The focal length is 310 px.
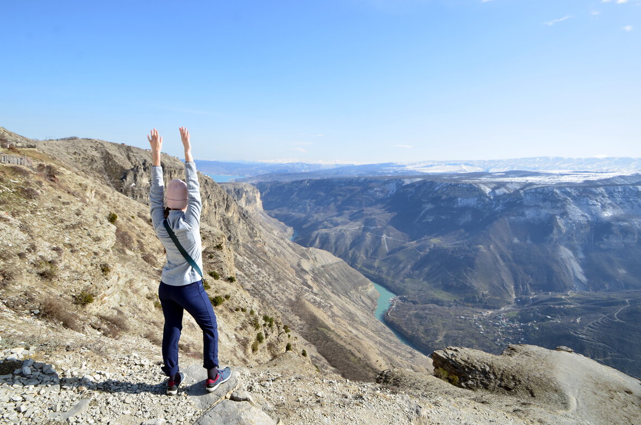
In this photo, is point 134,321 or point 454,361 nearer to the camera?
point 134,321

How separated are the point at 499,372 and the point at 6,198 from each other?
944 inches

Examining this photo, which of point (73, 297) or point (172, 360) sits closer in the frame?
point (172, 360)

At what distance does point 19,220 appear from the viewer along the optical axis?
40.8 feet

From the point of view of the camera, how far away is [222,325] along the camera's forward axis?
20275 mm

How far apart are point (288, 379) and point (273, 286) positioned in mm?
59581

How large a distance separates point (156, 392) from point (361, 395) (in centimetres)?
522

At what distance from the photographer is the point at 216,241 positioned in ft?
98.4

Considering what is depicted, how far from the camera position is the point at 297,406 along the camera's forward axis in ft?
22.5

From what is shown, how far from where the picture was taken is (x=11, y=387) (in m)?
4.76

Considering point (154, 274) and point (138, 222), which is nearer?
point (154, 274)

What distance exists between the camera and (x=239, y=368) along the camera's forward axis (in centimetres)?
884

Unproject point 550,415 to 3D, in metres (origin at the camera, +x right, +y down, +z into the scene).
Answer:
(8.82, 7.80, 11.90)

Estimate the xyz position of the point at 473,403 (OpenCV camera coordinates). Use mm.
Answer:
(5472, 6849, 11111)

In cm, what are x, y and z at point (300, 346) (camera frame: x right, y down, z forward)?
(-274, 1837, 4213)

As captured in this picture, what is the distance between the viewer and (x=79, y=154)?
4397cm

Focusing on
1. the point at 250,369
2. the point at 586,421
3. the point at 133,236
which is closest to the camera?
the point at 250,369

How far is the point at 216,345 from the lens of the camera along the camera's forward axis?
214 inches

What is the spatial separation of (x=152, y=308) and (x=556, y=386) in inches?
753

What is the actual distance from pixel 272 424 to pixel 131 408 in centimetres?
233

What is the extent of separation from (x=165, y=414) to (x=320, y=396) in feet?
13.3

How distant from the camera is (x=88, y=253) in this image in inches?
550

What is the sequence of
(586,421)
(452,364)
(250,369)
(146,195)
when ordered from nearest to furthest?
(250,369)
(586,421)
(452,364)
(146,195)
